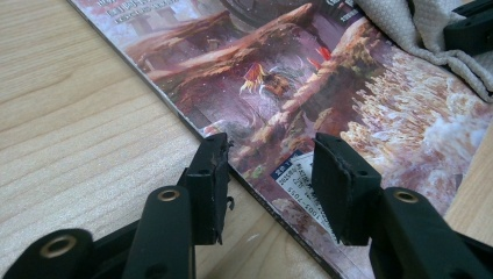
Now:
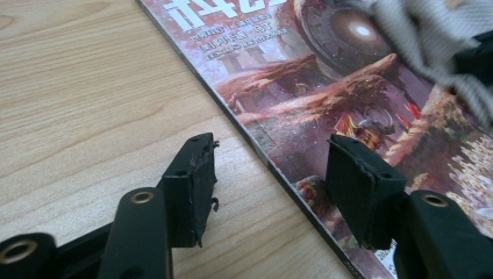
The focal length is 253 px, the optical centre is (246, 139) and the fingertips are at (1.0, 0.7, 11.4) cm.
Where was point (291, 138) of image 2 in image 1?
[200, 89]
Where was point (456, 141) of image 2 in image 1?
[361, 77]
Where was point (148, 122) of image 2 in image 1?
[55, 89]
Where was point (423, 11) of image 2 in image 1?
out of view
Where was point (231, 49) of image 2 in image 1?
[141, 12]
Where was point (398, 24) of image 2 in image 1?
out of view
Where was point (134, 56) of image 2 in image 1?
[37, 26]
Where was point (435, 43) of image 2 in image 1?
out of view
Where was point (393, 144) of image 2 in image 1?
[302, 86]
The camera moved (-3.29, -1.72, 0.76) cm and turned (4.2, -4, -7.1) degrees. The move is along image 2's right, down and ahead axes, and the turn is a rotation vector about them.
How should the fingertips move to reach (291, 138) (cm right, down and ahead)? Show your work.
Same point in image 1: (200, 89)
Lens distortion: small
With the camera's turn undone = (200, 89) rotated by (-4.2, 4, 7.1) degrees = (224, 104)
Disparity in x = 224 − 291 = -67 px
Pixels from centre = 224 − 246 = -22 px
Depth = (focal length × move right − pixels from centre × move ahead) / disparity = (253 × (-3.29) − (-22) × 0.76) / (-67) = (-832.37 − (-16.72)) / (-67) = -815.65 / (-67) = 12.2 cm
Right of the camera = (x − centre x) × depth / focal length = (291 − 246) × 12.2 / 253 = 2.2 cm
Down from the camera = (y − centre y) × depth / focal length = (138 − 139) × 12.2 / 253 = 0.0 cm
Offset = (right, down, depth) − fingertips = (2.2, 0.0, 12.2) − (1.0, 0.7, 11.4) = (1.2, -0.7, 0.8) cm
Between the fingers? maybe
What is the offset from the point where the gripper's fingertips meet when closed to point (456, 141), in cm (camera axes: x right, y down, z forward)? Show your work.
Same point in image 1: (361, 77)
Lens distortion: small
With the camera's turn undone = (361, 77) rotated by (-4.2, 4, 7.1) degrees = (387, 110)
Disparity in x = 387 − 456 = -69 px
Pixels from centre = 387 − 246 = 141 px
Depth = (focal length × move right − pixels from centre × move ahead) / disparity = (253 × (-3.29) − 141 × 0.76) / (-69) = (-832.37 − 107.16) / (-69) = -939.53 / (-69) = 13.6 cm
Right of the camera = (x − centre x) × depth / focal length = (456 − 246) × 13.6 / 253 = 11.3 cm
Down from the camera = (y − centre y) × depth / focal length = (141 − 139) × 13.6 / 253 = 0.1 cm
Offset = (right, down, depth) − fingertips = (11.3, 0.1, 13.6) − (1.0, 0.7, 11.4) = (10.3, -0.6, 2.2) cm
Between the fingers? no
